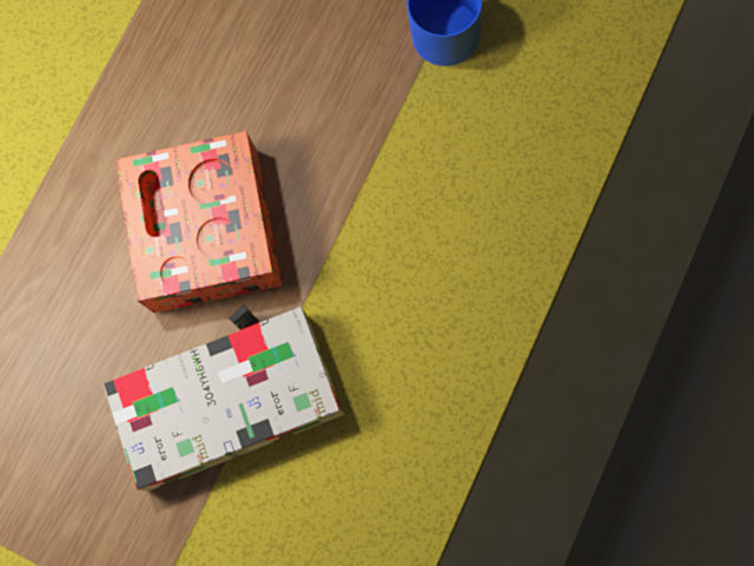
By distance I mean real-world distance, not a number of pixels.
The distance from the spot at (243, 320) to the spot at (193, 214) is 0.11 metres.
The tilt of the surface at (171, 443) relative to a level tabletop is 0°.
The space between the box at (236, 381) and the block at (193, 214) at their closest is 0.04 metres.
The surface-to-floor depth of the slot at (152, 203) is 0.03 metres.
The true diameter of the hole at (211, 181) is 0.05 metres.
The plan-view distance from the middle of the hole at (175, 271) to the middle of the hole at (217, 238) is 0.05 metres.
